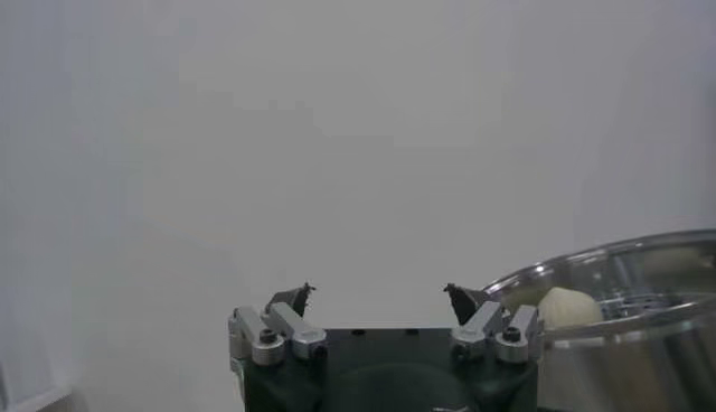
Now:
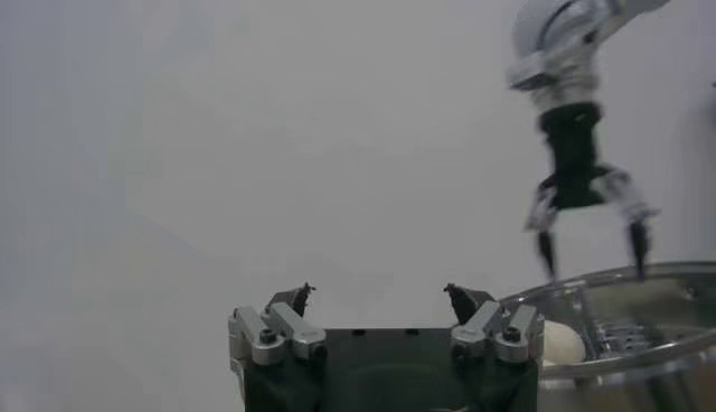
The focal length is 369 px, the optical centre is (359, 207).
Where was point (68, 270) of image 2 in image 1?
[105, 245]
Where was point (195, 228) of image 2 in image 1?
[221, 205]
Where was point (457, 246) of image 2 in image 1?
[475, 220]
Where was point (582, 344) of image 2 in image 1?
[600, 310]
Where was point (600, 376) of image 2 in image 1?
[617, 335]
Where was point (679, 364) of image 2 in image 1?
[696, 323]
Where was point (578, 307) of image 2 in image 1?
[598, 276]
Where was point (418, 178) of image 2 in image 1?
[437, 152]
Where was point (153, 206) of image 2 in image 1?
[181, 184]
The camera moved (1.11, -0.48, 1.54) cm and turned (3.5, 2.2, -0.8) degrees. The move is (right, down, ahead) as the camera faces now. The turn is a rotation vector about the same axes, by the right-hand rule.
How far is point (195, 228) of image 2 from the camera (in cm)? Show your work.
In image 1: (221, 205)
Lens distortion: small
Corrected for the turn = (221, 205) rotated by (-3.5, -2.2, 0.8) degrees = (204, 226)
Parallax in x = 204 − 195 = 9 px, too small to triangulate
Depth ≈ 66.2 cm
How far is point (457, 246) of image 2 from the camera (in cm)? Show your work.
In image 1: (475, 220)
Lens distortion: small
Corrected for the turn = (475, 220) rotated by (-3.5, -2.2, 0.8) degrees = (460, 244)
Parallax in x = 460 − 457 = 3 px, too small to triangulate
Depth ≈ 71.9 cm
